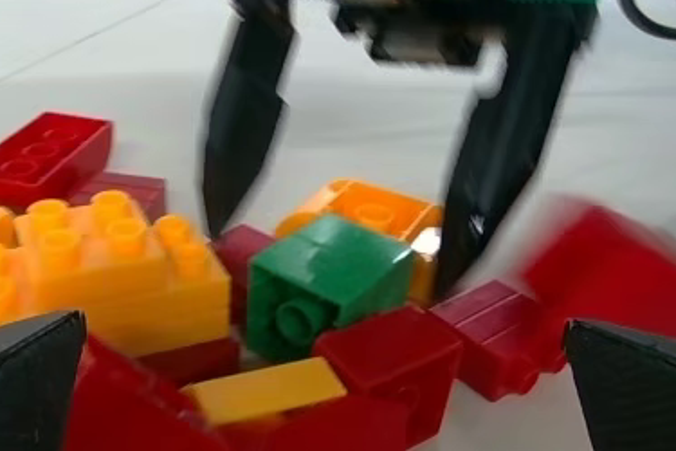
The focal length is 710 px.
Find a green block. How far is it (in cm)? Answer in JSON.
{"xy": [338, 273], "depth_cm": 16.8}
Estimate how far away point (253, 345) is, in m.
0.182
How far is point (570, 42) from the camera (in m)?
0.158
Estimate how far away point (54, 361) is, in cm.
8.9
